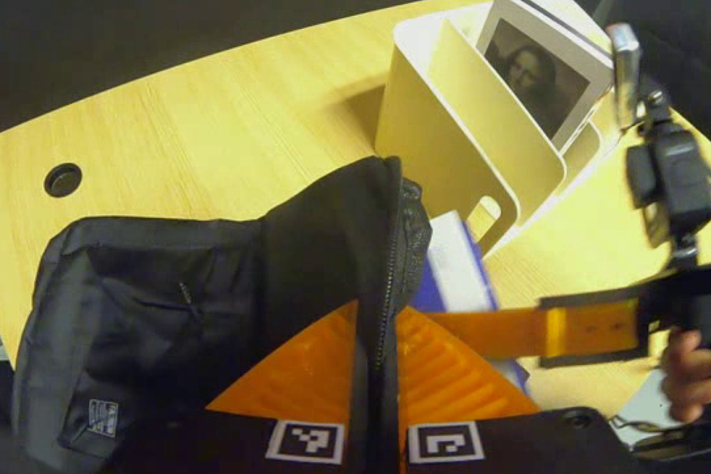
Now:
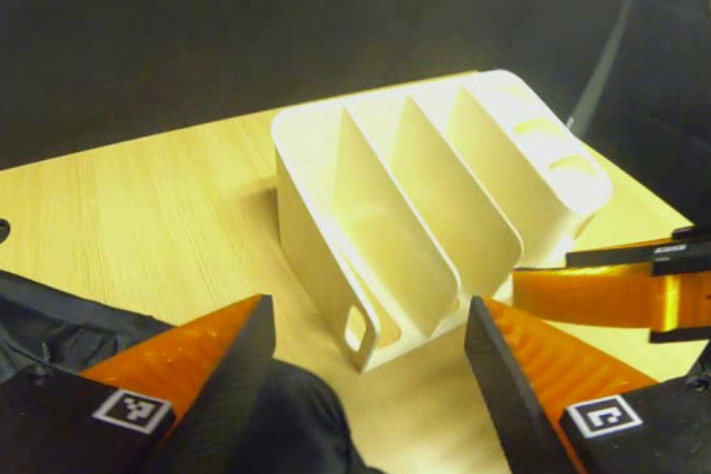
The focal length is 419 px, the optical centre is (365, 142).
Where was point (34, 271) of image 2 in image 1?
[129, 209]
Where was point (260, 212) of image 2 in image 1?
[346, 118]
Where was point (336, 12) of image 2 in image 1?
out of view
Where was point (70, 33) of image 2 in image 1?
out of view
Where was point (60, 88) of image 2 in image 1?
[127, 13]
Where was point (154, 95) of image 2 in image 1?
[222, 14]
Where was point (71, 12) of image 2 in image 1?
out of view
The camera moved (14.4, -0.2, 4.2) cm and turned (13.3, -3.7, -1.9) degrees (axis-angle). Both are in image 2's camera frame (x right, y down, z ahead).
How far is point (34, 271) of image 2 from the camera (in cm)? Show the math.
Same point in image 1: (129, 209)
Lens distortion: too large to triangulate
Estimated depth ≈ 36.2 cm
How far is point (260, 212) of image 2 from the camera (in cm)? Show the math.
Same point in image 1: (346, 118)
Lens distortion: too large to triangulate
Estimated depth ≈ 51.0 cm
